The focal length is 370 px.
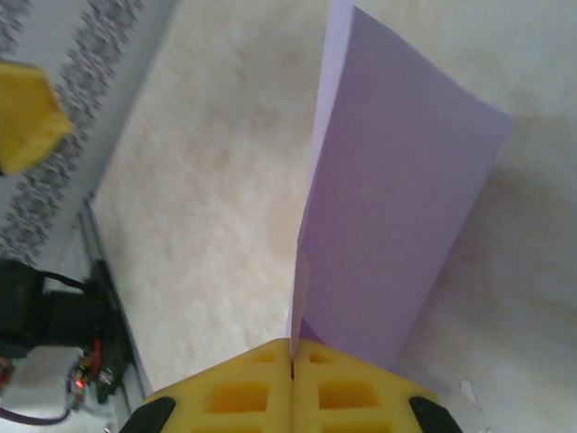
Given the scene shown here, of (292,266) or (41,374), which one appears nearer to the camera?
(292,266)

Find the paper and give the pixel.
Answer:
[391, 206]

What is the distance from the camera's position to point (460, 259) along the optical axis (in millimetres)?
163

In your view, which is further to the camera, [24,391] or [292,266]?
[24,391]

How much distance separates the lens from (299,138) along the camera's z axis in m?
0.27

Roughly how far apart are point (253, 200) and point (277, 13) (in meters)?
0.18

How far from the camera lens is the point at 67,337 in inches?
15.51

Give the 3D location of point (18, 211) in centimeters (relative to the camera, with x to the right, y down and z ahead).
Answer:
(-46.4, -0.9, 62.3)

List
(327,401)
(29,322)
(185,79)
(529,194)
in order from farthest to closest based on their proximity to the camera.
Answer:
1. (185,79)
2. (29,322)
3. (529,194)
4. (327,401)

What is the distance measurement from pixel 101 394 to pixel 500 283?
0.40 metres

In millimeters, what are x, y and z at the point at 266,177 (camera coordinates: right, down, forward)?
(-17, -30, 285)

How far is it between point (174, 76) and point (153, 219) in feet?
0.68

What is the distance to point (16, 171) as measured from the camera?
193mm

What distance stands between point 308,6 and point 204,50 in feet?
0.61

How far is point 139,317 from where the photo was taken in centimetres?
38.1

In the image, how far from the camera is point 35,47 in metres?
0.54

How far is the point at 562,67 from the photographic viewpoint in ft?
0.50

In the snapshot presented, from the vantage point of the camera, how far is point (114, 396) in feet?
1.23
